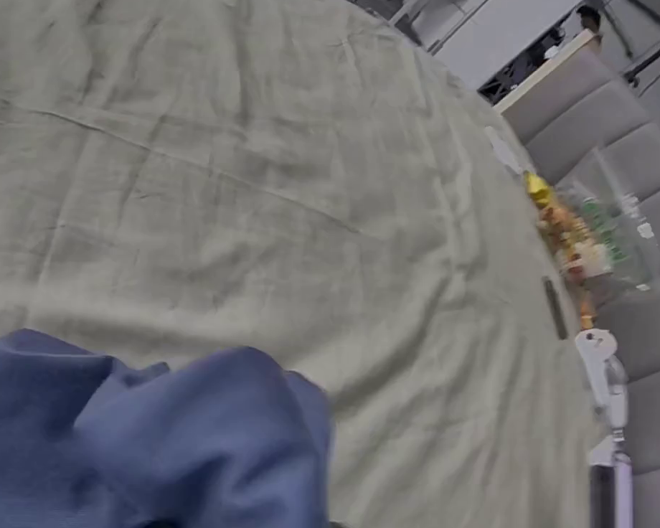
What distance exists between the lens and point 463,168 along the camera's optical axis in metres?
0.578

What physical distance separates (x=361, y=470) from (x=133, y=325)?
0.149 metres

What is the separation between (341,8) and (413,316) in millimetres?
698

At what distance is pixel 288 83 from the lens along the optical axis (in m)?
0.391

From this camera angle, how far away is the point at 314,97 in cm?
40.7

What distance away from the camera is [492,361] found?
36.8 centimetres

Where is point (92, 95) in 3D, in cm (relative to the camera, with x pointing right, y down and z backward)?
(-14.8, -12.1, -22.9)

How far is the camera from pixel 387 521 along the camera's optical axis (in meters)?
0.206

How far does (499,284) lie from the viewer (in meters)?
0.463

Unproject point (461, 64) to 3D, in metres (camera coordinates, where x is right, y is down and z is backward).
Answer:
(1.020, -1.499, -2.811)

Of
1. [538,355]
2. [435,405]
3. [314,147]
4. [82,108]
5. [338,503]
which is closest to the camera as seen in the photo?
[338,503]

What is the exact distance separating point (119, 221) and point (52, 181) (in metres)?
0.044

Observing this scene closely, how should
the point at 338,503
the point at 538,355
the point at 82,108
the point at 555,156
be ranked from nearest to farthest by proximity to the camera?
the point at 338,503 < the point at 82,108 < the point at 538,355 < the point at 555,156

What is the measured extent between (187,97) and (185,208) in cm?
11.4

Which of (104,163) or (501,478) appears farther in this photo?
(501,478)

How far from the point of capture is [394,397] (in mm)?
258

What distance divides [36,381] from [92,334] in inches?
1.77

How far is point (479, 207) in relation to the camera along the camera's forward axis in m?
0.541

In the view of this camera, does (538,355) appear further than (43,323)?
Yes

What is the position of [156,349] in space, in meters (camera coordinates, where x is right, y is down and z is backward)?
(-0.079, 0.038, -0.172)

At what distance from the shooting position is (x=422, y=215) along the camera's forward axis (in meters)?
0.412

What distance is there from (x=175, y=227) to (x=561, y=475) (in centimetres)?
46.4

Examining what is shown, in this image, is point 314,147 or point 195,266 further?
point 314,147
